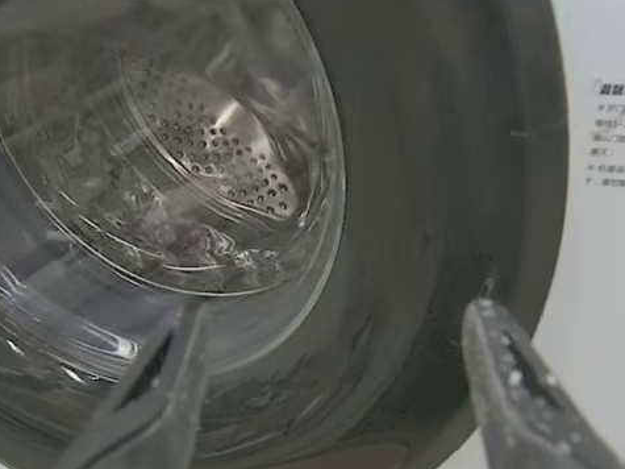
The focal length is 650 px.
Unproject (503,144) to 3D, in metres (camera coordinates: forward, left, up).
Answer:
(0.248, -0.072, 0.034)

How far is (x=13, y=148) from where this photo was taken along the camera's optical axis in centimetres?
44.7

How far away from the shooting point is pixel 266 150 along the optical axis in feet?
1.27

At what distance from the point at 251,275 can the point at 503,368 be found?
0.33 meters

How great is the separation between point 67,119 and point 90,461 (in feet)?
1.27

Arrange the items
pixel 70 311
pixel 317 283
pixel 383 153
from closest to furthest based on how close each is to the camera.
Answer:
pixel 383 153
pixel 317 283
pixel 70 311

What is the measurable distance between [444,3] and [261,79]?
5.60 inches

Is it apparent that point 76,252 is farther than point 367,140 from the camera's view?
Yes

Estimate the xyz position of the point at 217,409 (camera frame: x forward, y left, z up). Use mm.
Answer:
(391, 58, -106)

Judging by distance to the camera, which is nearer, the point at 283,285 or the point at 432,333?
the point at 432,333

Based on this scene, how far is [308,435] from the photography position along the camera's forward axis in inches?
14.16

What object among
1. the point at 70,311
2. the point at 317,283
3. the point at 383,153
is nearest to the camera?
the point at 383,153

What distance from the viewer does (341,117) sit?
28.9 cm

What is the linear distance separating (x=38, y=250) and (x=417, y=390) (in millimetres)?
286

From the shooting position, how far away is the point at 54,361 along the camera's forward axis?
432mm

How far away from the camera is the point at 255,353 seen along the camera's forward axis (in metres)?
0.38

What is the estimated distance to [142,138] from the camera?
1.374ft

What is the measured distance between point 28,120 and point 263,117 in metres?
0.17

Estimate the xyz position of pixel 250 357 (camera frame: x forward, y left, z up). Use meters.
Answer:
(0.385, 0.037, -0.073)

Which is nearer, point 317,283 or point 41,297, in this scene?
point 317,283

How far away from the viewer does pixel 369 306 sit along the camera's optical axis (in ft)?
1.04

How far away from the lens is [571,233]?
1.016 feet

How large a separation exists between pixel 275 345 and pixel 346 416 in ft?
0.20
